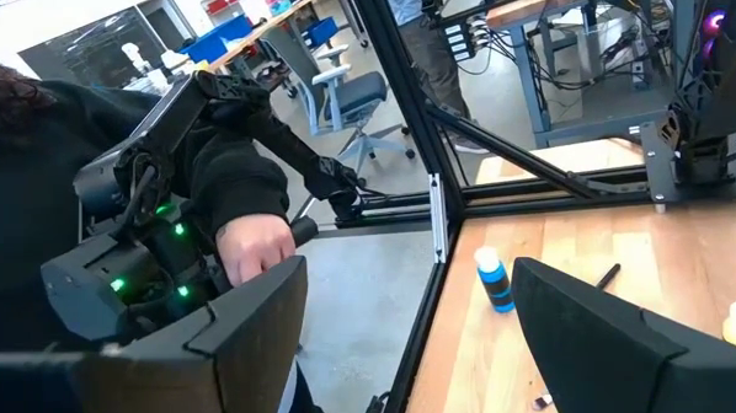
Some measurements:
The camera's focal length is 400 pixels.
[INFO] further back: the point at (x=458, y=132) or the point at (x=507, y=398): The point at (x=458, y=132)
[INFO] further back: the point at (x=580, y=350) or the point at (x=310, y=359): The point at (x=310, y=359)
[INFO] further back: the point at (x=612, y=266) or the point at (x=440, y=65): The point at (x=440, y=65)
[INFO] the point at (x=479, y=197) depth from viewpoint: 74.3 centimeters
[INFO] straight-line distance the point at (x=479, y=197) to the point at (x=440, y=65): 162.9 centimeters
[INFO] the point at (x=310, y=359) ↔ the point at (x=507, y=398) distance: 143.3 centimeters
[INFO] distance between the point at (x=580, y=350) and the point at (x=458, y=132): 57.6 centimeters
